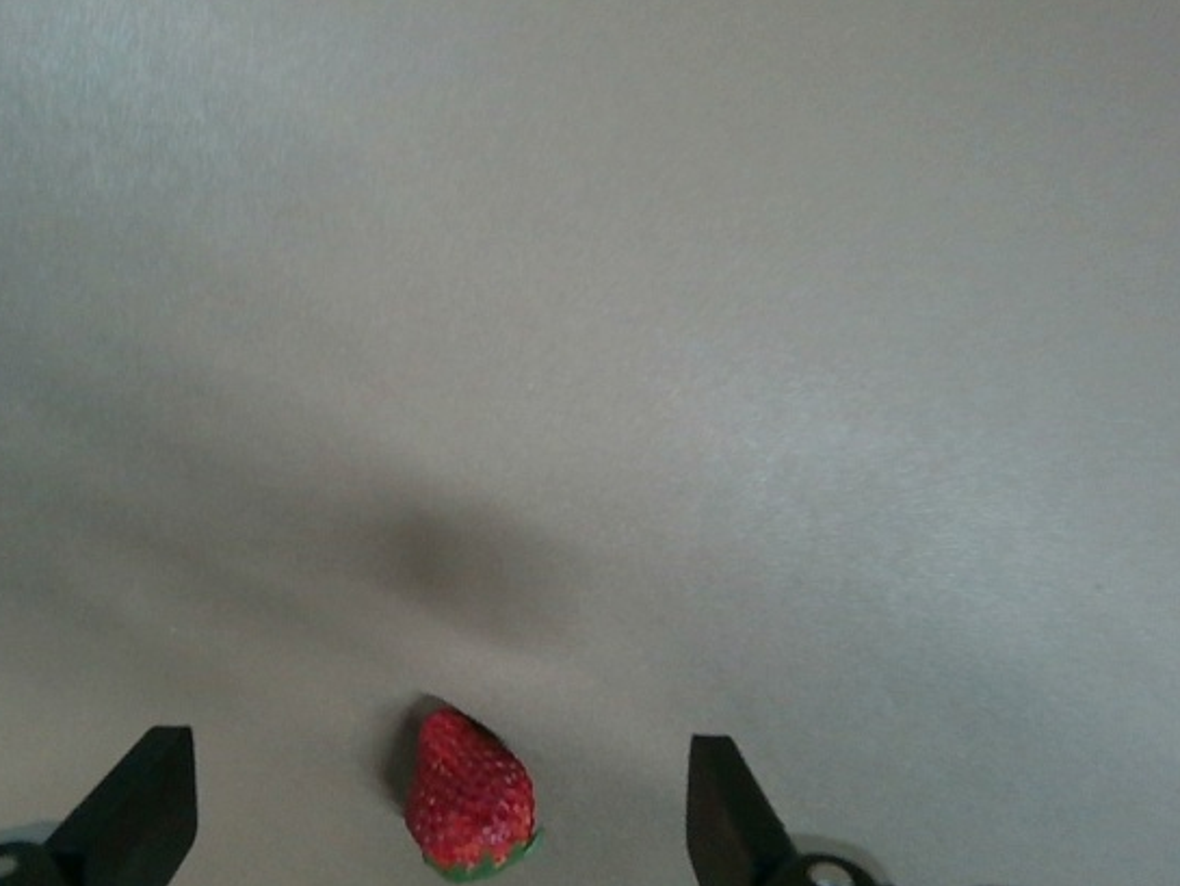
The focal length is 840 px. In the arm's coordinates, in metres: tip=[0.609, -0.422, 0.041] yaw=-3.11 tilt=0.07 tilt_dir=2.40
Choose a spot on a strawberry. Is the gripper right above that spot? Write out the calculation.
Strawberry: pixel (470, 796)
Going straight down, the gripper lands at: (445, 690)
Error right in the picture ≈ 0.005 m
Error up in the picture ≈ -0.020 m
Picture right, in the arm's axes = (cos(yaw), sin(yaw)) = (cos(-3.11), sin(-3.11)) = (-1.000, -0.032)
Picture up, in the arm's axes = (-sin(yaw), cos(yaw)) = (0.032, -1.000)
Move = error right × picture right + error up × picture up = 0.005 × (-1.000, -0.032) + (-0.020) × (0.032, -1.000) = (-0.006, 0.020) m
Goal = tip + move = (0.609, -0.422) + (-0.006, 0.020) = (0.603, -0.402) m
Length of the move = √((-0.006)² + 0.020²) = 0.021 m
Lined up (within 0.02 m)? 0.021 ≥ 0.02, so no
